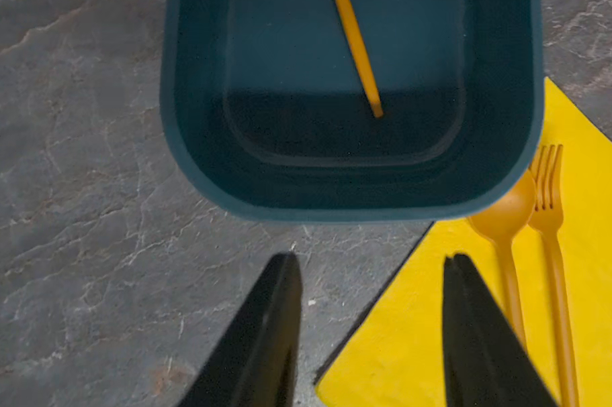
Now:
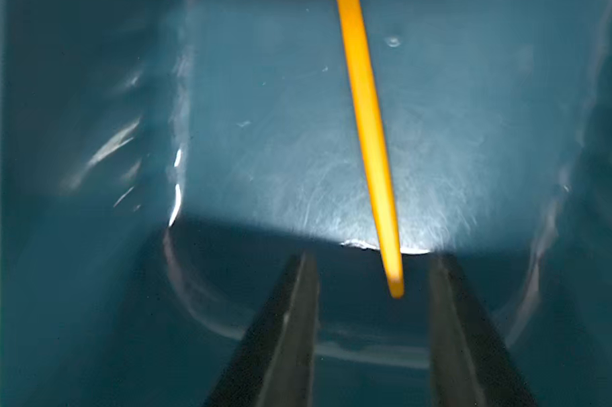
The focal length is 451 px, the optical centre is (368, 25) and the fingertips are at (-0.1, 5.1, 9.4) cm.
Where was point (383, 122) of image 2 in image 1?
[354, 10]
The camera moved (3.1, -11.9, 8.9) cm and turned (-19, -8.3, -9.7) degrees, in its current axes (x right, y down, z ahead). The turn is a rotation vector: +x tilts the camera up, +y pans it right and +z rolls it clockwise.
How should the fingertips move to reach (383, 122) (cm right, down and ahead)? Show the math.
Match in image 1: (354, 10)
Lens distortion: small
Without the rotation = (354, 10) rotated by (19, 8.3, 9.7) degrees = (438, -144)
Disparity in y = -144 - 122 = -266 px
Pixels from centre = -144 - 25 = -169 px
Depth = (focal length × move down - pixels from centre × move ahead) / disparity = (451 × (-11.9) - (-169) × 8.9) / (-266) = (-5366.9 - (-1504.1)) / (-266) = -3862.8 / (-266) = 14.5 cm
Right of the camera ≈ 0.5 cm
Down from the camera ≈ 2.9 cm
Offset = (right, down, depth) - fingertips = (0.5, 2.9, 14.5) - (-0.1, 5.1, 9.4) = (0.6, -2.2, 5.1) cm
Would closing now pinch that exact spot? no
